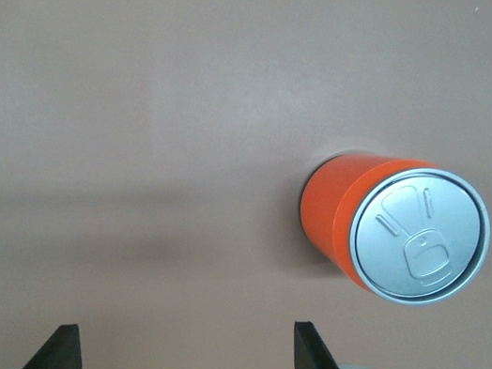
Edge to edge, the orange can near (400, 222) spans 163 mm.
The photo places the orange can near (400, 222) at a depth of 421 mm.
